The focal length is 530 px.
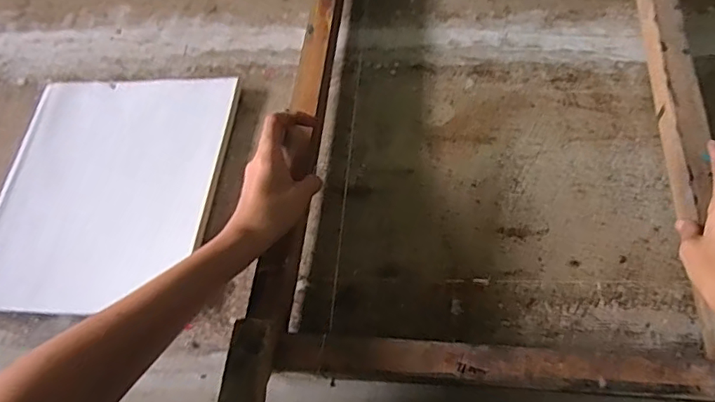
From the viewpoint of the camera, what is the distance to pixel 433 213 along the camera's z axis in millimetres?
518

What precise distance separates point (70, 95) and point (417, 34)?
0.40 m

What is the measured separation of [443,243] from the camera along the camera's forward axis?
0.50 m

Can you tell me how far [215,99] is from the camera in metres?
0.59

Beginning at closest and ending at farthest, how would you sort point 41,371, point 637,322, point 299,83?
point 41,371 → point 637,322 → point 299,83

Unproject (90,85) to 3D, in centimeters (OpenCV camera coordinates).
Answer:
(-29.5, -13.0, 62.5)

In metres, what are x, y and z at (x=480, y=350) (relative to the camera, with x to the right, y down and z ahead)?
(0.096, 0.115, 0.406)

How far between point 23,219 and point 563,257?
0.52 m

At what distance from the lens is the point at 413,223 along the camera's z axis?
1.694 ft

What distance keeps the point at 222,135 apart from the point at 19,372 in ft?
0.98

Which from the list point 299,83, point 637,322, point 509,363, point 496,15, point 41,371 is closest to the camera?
point 41,371

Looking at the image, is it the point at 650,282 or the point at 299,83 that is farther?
the point at 299,83

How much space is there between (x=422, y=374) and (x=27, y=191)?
0.43 m

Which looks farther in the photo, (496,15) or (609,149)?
(496,15)

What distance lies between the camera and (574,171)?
0.52 metres

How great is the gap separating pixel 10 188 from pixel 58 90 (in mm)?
124

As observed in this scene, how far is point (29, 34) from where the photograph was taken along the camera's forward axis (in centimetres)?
68.3

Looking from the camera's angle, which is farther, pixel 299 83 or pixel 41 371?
pixel 299 83

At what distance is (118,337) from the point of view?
0.37 meters

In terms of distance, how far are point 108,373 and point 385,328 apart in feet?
0.71

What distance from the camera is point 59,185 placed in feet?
1.86

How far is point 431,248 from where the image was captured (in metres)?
0.50

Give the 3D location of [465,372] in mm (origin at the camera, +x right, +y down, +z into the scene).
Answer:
(83, 129, 397)
